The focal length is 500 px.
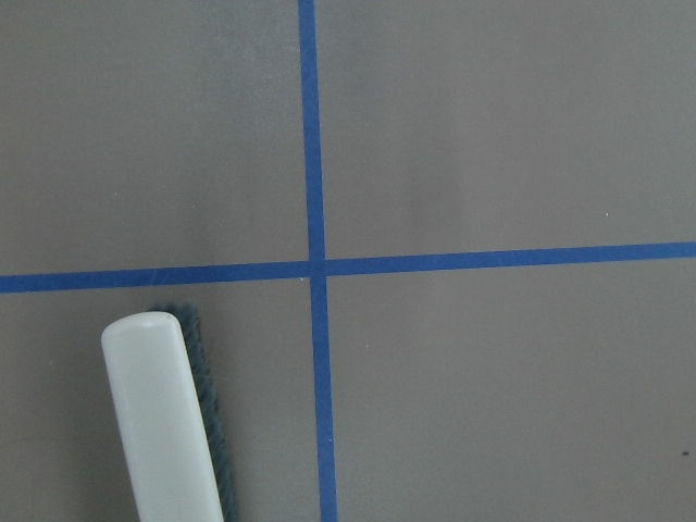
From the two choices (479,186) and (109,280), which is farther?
(479,186)

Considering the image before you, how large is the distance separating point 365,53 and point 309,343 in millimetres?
177

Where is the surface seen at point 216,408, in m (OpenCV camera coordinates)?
(-0.077, 0.087, 0.293)

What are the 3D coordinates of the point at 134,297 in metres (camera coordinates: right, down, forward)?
(-0.124, 0.022, 0.290)

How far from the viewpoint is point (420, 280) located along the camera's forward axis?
1.000ft

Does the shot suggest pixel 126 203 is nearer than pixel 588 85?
Yes

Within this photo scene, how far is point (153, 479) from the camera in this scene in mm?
238

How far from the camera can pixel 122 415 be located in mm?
239

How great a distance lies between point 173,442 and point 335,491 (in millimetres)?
108

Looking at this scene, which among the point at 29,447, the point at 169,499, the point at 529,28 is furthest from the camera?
the point at 529,28

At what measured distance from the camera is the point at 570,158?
1.032 feet

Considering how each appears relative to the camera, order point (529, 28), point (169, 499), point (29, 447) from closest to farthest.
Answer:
point (169, 499) → point (29, 447) → point (529, 28)

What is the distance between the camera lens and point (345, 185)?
11.88 inches

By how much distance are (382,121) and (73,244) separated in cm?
19.3

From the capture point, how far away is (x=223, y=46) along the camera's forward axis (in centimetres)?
29.7

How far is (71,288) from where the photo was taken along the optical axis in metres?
0.287

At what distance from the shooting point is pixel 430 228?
306 millimetres

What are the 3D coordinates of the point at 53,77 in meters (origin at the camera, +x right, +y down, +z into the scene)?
(-0.169, -0.104, 0.287)

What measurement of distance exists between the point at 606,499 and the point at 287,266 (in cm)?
24.5

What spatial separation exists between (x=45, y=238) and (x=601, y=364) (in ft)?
1.119

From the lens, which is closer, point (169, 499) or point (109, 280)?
point (169, 499)

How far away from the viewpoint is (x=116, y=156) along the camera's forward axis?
0.290 m

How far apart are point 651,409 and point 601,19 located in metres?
0.249
